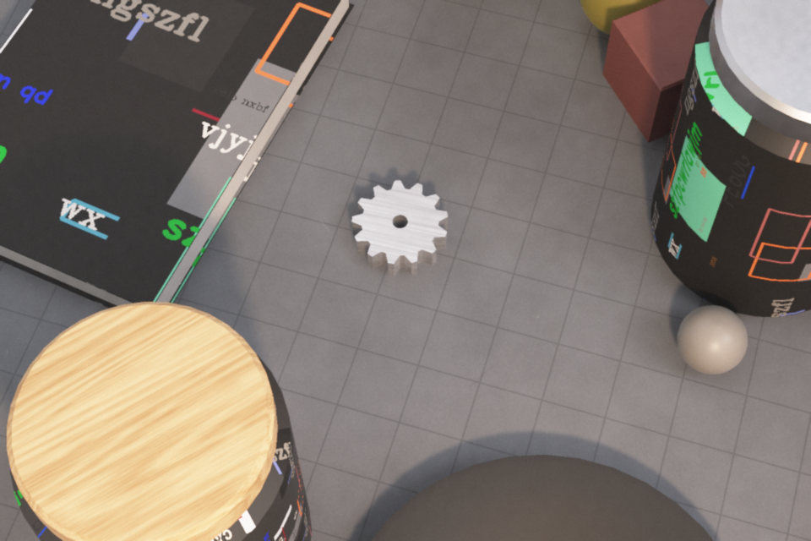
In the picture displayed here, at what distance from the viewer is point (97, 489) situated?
432mm

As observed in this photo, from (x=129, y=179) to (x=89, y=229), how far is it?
0.03 metres

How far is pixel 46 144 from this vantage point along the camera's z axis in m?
0.61

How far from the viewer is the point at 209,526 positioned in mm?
428

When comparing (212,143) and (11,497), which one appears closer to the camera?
(11,497)

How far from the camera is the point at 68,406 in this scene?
44.5cm

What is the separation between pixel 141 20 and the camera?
64.4 centimetres

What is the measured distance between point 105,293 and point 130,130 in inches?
2.91

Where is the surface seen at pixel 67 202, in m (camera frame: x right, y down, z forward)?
(-0.140, -0.028, 0.600)

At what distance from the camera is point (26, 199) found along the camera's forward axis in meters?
0.60

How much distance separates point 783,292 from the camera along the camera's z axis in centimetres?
56.5

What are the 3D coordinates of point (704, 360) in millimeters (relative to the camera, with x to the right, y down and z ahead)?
(116, 35, 562)

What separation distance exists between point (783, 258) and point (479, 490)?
14.3 centimetres

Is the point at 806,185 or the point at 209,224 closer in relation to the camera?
the point at 806,185

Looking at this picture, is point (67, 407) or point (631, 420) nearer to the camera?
point (67, 407)

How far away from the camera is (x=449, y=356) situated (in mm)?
585

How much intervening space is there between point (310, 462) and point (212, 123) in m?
0.15
